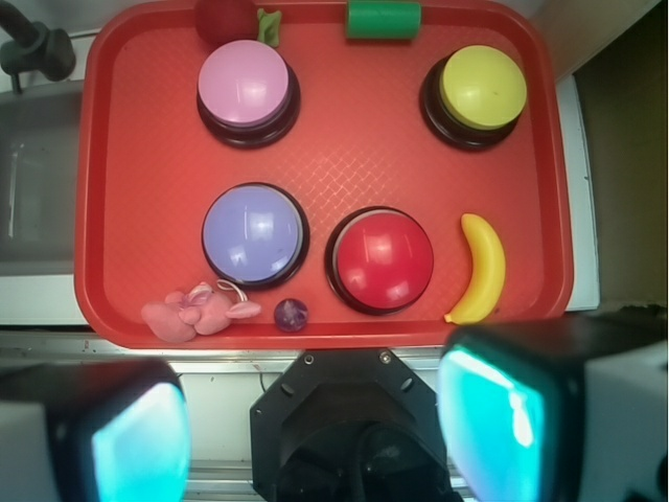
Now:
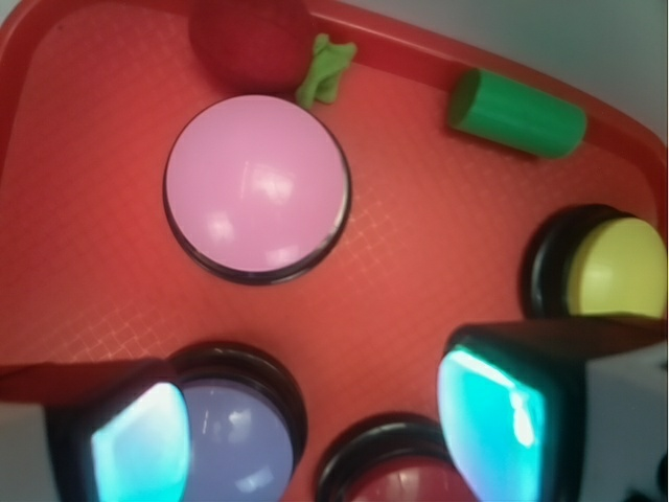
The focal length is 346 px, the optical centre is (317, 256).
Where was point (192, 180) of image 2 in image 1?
[211, 87]
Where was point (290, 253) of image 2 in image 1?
[267, 108]
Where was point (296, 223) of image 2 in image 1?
[267, 93]
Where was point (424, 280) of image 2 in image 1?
[359, 127]
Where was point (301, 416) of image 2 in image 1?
[302, 214]
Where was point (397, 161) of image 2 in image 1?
[323, 66]
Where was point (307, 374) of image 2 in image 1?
[302, 197]
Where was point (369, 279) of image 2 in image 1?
[325, 133]
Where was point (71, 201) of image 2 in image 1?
[149, 132]
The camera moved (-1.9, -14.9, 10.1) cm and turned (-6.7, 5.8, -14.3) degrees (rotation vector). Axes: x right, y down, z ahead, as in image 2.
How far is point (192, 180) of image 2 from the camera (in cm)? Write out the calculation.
Same point in image 1: (211, 87)
Lens distortion: small
Without the rotation = (211, 87) rotated by (6.7, -5.8, 14.3) degrees = (218, -1)
Disparity in y = -1 - 180 = -181 px
Pixels from centre = -1 - 256 = -257 px
Depth = (focal length * move down - pixels from centre * move ahead) / disparity = (346 * (-14.9) - (-257) * 10.1) / (-181) = (-5155.4 - (-2595.7)) / (-181) = -2559.7 / (-181) = 14.1 cm
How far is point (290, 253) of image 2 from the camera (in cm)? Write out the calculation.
Same point in image 1: (267, 108)
Lens distortion: small
Without the rotation = (267, 108) rotated by (6.7, -5.8, 14.3) degrees = (273, 42)
Disparity in y = 42 - 253 = -211 px
Pixels from centre = 42 - 256 = -214 px
Depth = (focal length * move down - pixels from centre * move ahead) / disparity = (346 * (-14.9) - (-214) * 10.1) / (-211) = (-5155.4 - (-2161.4)) / (-211) = -2994 / (-211) = 14.2 cm
